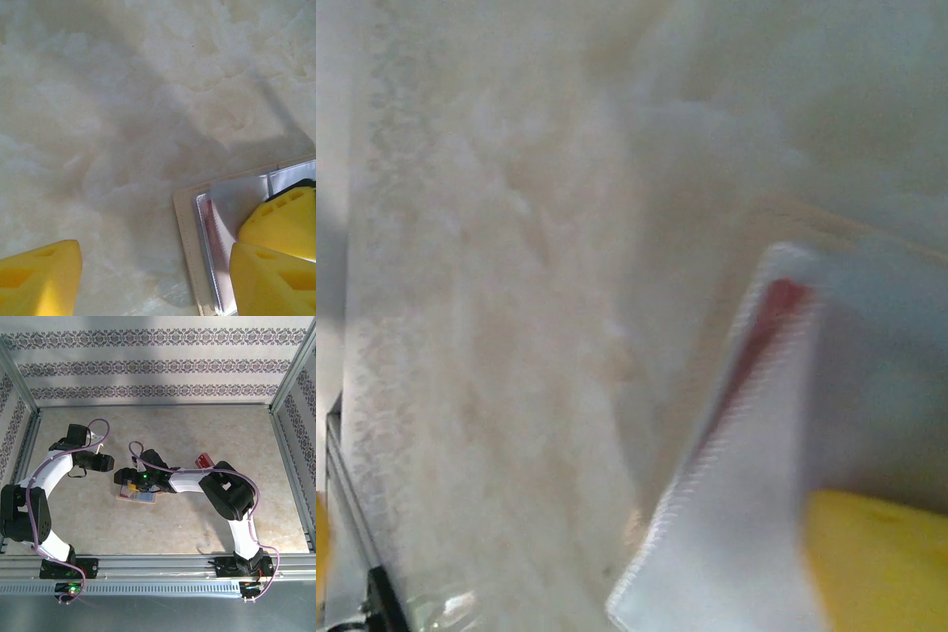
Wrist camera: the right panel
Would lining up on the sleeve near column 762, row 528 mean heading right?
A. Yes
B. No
A
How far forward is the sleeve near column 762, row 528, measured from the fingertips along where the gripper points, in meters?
0.016m.
